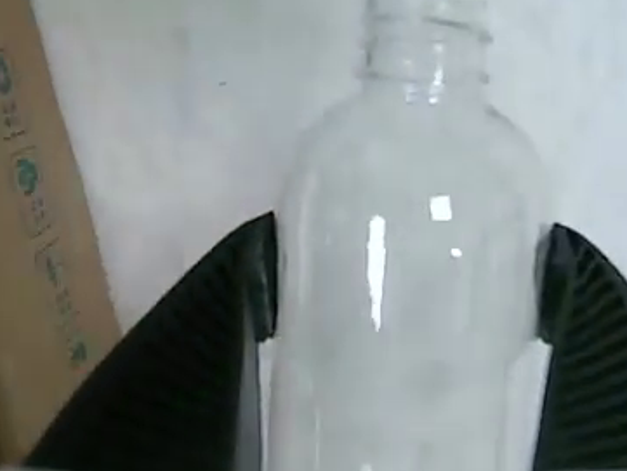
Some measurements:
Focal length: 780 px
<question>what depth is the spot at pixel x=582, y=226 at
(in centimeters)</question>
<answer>Its depth is about 18.8 cm.</answer>
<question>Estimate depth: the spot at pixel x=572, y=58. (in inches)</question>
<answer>Somewhere near 6.9 in.</answer>
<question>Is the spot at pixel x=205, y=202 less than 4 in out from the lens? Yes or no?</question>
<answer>no</answer>
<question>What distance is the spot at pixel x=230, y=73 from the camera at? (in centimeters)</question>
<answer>Depth: 19.2 cm.</answer>
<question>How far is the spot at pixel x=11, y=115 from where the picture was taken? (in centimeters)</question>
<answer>18.2 cm.</answer>
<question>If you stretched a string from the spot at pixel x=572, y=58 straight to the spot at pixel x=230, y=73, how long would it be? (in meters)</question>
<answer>About 0.082 m, straight-line.</answer>
